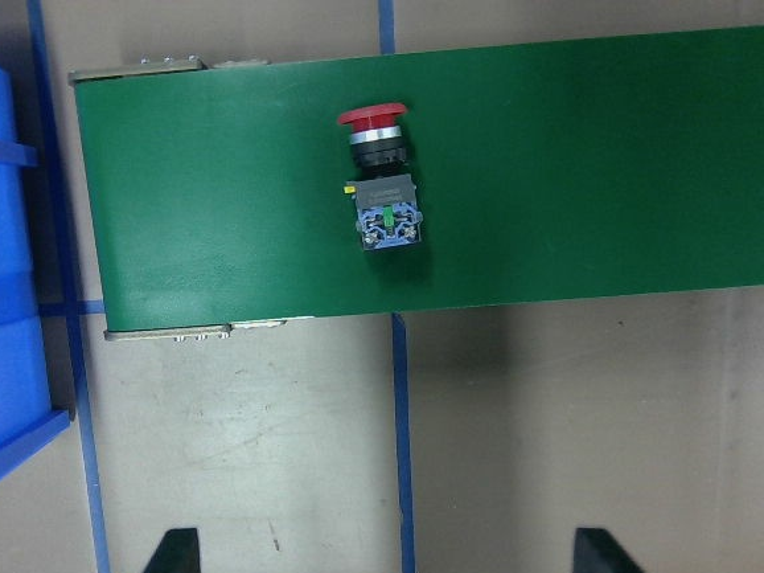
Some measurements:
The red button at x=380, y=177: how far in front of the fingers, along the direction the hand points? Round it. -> 8in
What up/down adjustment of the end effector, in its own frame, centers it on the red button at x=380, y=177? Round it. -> 5in up
